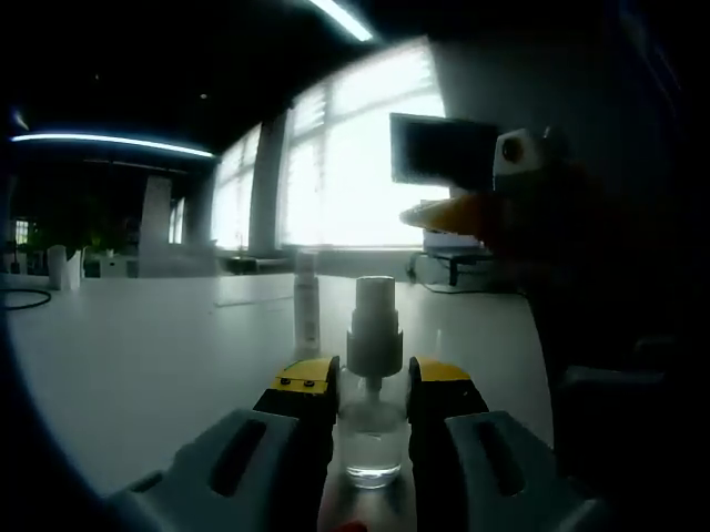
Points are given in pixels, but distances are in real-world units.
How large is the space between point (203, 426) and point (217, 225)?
3939 mm

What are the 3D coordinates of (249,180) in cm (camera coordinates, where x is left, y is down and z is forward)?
(145.4, -98.0, 270.5)

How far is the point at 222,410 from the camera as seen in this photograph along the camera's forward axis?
12.5 cm

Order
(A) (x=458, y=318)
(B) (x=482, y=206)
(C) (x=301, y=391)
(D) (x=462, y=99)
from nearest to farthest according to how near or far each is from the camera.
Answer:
1. (C) (x=301, y=391)
2. (B) (x=482, y=206)
3. (A) (x=458, y=318)
4. (D) (x=462, y=99)

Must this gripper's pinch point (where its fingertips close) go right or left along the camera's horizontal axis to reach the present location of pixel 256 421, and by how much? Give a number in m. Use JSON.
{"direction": "left", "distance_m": 0.028}

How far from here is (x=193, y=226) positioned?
3.994 meters

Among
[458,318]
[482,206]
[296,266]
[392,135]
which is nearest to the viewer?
[482,206]

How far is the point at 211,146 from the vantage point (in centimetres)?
310.1

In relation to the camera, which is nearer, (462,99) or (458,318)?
(458,318)

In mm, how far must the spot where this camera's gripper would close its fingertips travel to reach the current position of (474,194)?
127

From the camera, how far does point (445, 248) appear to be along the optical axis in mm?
996

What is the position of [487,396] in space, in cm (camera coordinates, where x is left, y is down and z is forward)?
(-11.0, 12.2, 15.7)

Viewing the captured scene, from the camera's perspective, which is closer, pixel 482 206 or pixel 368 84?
pixel 482 206

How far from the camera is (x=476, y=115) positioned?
43.81 inches

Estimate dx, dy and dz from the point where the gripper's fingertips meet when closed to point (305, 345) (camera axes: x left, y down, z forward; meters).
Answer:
(0.065, 0.057, 0.141)

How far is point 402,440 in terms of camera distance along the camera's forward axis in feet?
0.371

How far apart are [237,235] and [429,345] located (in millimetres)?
3107

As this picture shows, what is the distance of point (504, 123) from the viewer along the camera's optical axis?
1.006m

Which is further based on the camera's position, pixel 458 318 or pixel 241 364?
pixel 458 318

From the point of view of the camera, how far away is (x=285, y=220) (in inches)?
86.83

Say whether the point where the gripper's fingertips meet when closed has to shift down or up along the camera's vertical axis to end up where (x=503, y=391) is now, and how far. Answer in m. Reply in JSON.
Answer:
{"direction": "down", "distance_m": 0.072}

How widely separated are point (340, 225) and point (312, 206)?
0.374m

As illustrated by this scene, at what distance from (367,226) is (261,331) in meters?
1.368

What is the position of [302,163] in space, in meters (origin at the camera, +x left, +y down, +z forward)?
(0.560, -0.874, 2.073)

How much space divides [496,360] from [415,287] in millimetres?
638

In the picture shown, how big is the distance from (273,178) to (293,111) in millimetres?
815

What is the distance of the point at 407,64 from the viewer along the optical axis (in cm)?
140.1
